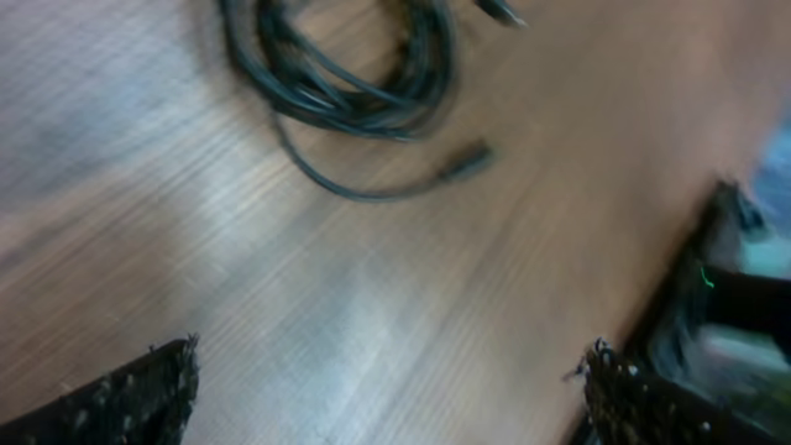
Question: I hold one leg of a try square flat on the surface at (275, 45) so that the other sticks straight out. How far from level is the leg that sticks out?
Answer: ~86 degrees

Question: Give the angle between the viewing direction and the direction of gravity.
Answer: ~31 degrees

